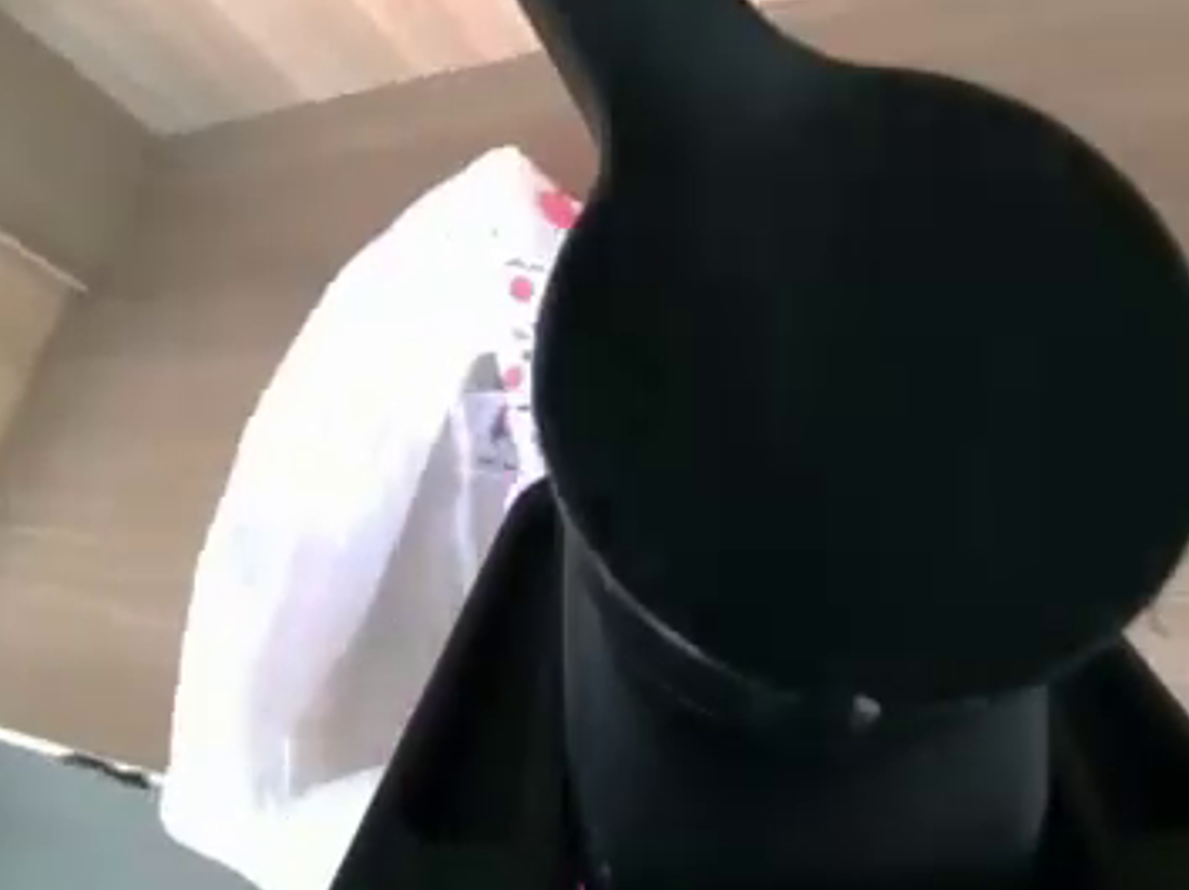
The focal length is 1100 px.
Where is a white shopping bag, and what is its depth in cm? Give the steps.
Position in the image: (384, 465)
Edge pixels: (192, 848), (533, 170)
Size in pixels = sqrt((533 - 192)**2 + (848 - 170)**2) = 759 px
True size ~ 34.8 cm
Distance = focal length * true size / size in pixels = 1100 * 34.8 / 759 = 50.4 cm
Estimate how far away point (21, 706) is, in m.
0.65
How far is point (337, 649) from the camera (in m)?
0.55
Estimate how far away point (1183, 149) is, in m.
0.46
